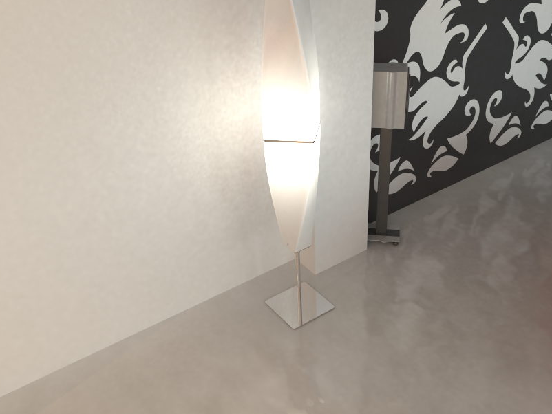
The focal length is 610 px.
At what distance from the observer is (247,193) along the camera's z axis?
10.7 ft

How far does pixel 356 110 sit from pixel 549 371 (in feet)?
5.20

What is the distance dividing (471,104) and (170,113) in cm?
221

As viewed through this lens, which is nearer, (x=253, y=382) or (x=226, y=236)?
(x=253, y=382)

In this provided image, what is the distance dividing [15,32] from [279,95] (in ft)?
3.41

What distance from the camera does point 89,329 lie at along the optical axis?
304cm

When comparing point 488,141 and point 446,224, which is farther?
point 488,141

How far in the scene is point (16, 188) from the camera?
253cm

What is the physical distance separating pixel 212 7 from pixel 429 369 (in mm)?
1957

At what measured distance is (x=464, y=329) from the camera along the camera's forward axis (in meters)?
3.12

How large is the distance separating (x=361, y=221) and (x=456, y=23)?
132 cm

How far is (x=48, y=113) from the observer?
8.13ft

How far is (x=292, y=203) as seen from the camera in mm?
2886

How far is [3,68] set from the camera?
2.31 metres

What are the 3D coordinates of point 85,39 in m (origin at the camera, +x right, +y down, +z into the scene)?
(-0.76, -0.66, 2.44)

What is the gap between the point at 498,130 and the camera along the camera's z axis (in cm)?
438

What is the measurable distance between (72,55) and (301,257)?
178 centimetres

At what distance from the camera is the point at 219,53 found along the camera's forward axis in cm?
281

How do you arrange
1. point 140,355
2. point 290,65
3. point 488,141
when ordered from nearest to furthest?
1. point 290,65
2. point 140,355
3. point 488,141

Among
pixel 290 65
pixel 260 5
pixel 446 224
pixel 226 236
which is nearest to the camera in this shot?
pixel 290 65

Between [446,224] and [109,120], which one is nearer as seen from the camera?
[109,120]

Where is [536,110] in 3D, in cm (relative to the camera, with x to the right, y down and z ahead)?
(196, -73, 456)

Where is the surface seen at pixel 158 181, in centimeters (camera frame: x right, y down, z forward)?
(-56, -12, 291)
